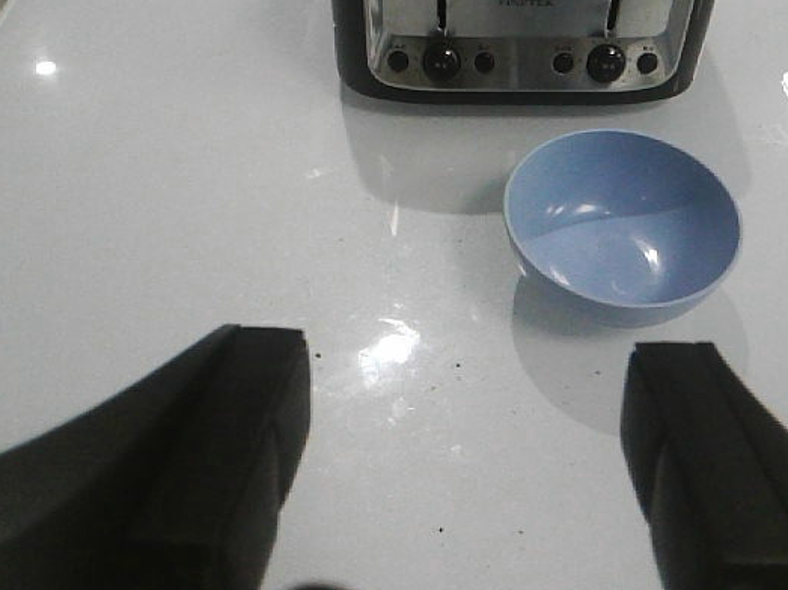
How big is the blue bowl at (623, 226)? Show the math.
True span ≈ 13.1 cm
Opposite edges: (516, 169), (720, 279)
Span in the image = sqrt((720 - 516)^2 + (279 - 169)^2) = 232 px
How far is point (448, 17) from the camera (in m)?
0.492
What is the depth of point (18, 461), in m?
0.076
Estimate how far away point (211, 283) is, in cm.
44.1
